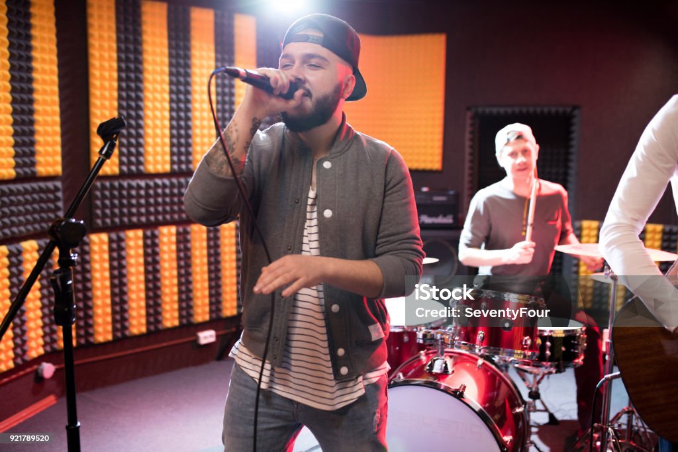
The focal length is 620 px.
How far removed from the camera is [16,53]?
3.58 m

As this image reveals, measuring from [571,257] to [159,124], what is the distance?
3724mm

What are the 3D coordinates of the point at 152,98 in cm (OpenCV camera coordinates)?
(-133, -90, 440)

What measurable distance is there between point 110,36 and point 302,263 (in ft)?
11.4

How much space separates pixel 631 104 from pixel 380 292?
4.82 meters

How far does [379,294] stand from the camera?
4.75ft

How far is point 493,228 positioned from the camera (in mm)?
3568

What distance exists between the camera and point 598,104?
5.46 metres

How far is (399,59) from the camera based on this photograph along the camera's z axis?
561cm

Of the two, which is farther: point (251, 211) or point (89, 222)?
point (89, 222)

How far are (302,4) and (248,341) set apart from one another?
4.13 metres

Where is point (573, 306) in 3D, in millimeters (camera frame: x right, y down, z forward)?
(1149, 393, 3037)

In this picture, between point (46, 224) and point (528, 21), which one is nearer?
point (46, 224)

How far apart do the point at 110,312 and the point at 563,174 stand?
161 inches

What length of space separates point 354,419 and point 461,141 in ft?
14.7

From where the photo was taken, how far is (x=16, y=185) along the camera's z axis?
12.0ft

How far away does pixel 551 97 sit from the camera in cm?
550

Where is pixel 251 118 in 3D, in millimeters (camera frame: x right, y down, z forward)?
(-196, -243, 1394)

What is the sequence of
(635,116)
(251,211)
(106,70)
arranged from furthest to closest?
(635,116)
(106,70)
(251,211)

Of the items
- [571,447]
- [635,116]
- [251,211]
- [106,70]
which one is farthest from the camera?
[635,116]

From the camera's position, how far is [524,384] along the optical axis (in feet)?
14.8

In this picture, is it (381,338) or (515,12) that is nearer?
(381,338)

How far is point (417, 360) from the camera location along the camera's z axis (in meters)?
2.88
